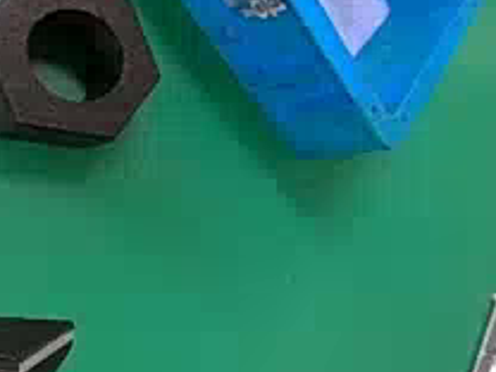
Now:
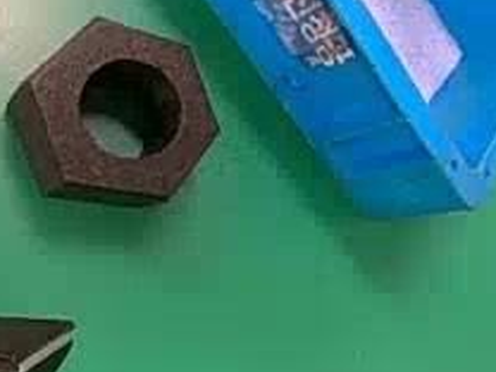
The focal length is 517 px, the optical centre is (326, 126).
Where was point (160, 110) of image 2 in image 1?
[104, 57]
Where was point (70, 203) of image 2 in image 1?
[19, 143]
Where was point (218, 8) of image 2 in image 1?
out of view
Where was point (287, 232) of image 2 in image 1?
[224, 171]
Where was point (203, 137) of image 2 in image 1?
[145, 82]
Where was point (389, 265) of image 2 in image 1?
[318, 201]
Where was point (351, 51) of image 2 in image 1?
[283, 4]
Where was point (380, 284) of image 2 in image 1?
[309, 218]
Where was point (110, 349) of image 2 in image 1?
[63, 274]
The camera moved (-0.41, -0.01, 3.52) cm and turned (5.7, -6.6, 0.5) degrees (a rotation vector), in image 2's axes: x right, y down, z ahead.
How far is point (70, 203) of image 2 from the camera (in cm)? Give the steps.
Same point in image 1: (19, 143)
Lens distortion: small
With the camera's turn undone = (19, 143) rotated by (-5.7, 6.6, -0.5) degrees = (93, 195)
Parallax in x = 93 − 70 = 23 px
Pixels from centre = 93 − 326 = -233 px
Depth = (focal length × move right − pixels from centre × move ahead) ÷ parallax = (517 × (-0.41) − (-233) × 3.52) ÷ 23 = (-211.97 − (-820.16)) ÷ 23 = 608.19 ÷ 23 = 26.4 cm
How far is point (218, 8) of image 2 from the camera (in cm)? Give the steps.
Same point in image 1: out of view, so can't triangulate
Depth ≈ 35.5 cm
